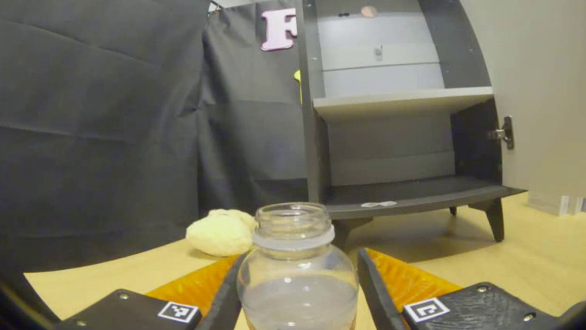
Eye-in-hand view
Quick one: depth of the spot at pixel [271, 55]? The spot at pixel [271, 55] sits about 121.5 cm away.
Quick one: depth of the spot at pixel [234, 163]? The spot at pixel [234, 163] sits about 110.8 cm away.
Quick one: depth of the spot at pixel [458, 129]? The spot at pixel [458, 129] sits about 54.5 cm away.
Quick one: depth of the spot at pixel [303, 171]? The spot at pixel [303, 171] sits about 106.1 cm away.
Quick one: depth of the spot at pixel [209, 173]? The spot at pixel [209, 173] sits about 113.0 cm away.
